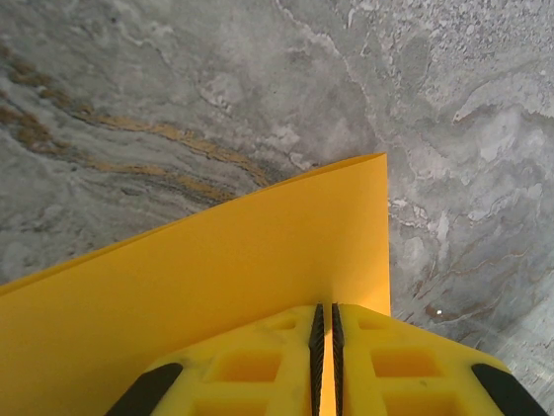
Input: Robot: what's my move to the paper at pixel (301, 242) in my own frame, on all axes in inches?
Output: Go 0.2 inches to the left, 0.9 inches up and 0.1 inches forward.
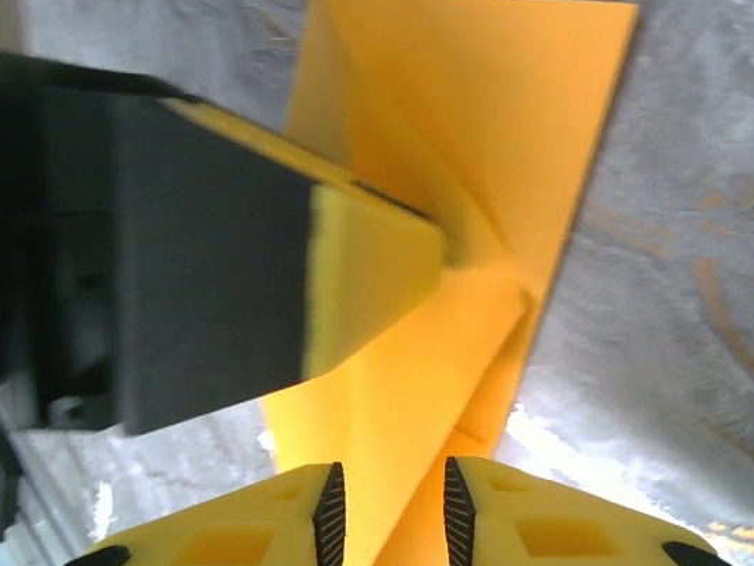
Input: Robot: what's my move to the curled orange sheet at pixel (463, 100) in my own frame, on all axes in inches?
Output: Go 0.7 inches to the right, 2.1 inches up and 2.5 inches forward.
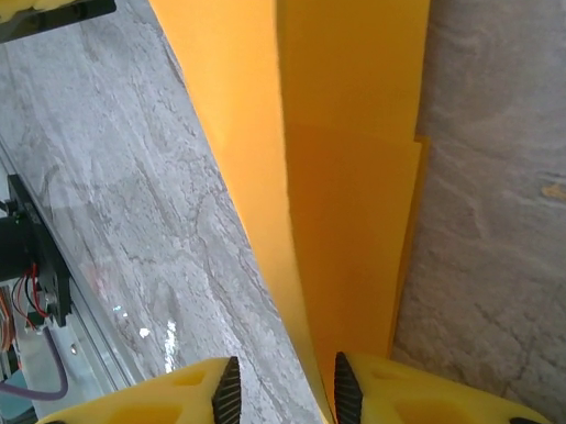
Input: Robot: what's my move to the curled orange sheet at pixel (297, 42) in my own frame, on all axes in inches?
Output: Go 0.0 inches to the right, 2.7 inches up and 0.1 inches forward.
